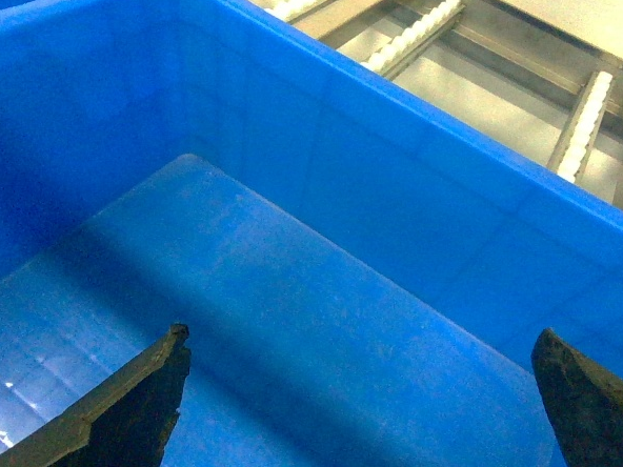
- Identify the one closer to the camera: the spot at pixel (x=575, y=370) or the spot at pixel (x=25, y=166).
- The spot at pixel (x=575, y=370) is nearer the lens.
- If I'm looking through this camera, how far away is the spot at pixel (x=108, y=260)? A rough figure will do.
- It's about 327 millimeters away.
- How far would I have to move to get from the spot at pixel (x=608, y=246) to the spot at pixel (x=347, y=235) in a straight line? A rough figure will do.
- roughly 180 millimeters
